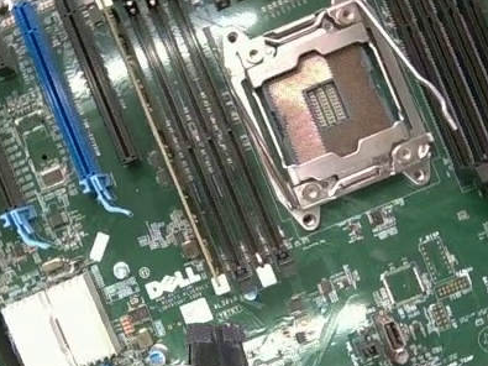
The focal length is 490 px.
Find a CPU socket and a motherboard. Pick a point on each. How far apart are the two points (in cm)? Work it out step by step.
CPU socket: at (323, 98), depth ~ 23.0 cm
Motherboard: at (156, 114), depth ~ 23.4 cm
Difference in the image plane ~ 7.9 cm
Depth difference = 23.4 - 23.0 = 0.4 cm
Distance = sqrt(difference in the image plane**2 + depth difference**2) = sqrt(7.9**2 + 0.4**2) = 7.9 cm
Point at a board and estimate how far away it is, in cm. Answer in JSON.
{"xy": [403, 250], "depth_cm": 23.0}
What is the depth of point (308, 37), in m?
0.23
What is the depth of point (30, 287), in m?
0.24
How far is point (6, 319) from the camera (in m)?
0.23
